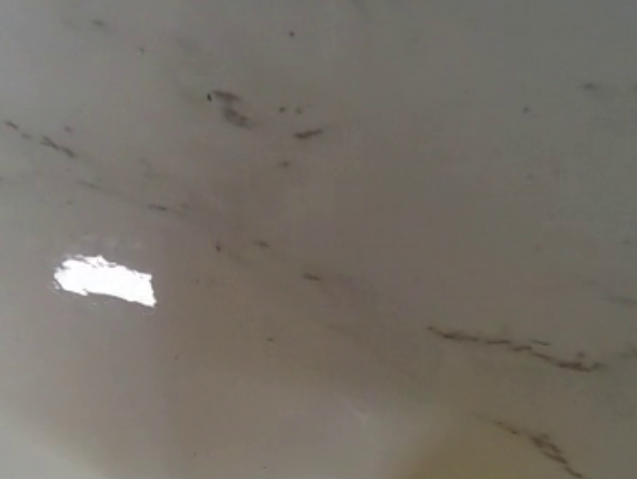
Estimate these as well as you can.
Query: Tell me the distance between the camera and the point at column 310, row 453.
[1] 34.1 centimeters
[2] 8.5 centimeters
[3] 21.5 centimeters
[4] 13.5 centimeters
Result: [2]
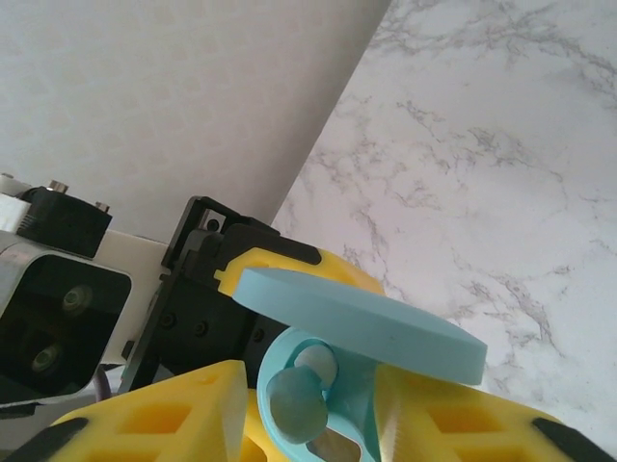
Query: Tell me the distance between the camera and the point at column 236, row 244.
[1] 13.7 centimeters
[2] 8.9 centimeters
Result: [1]
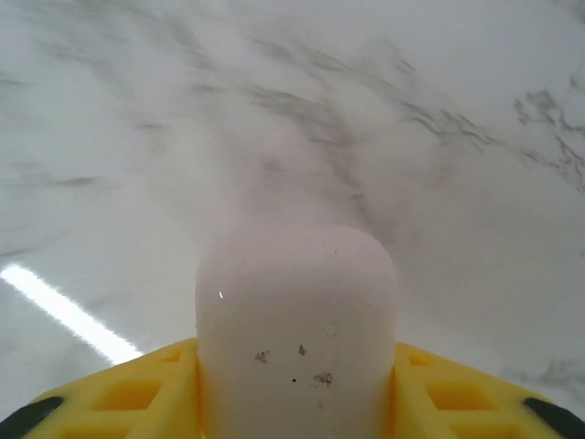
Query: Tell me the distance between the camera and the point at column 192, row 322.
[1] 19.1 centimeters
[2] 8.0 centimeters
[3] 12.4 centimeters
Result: [3]
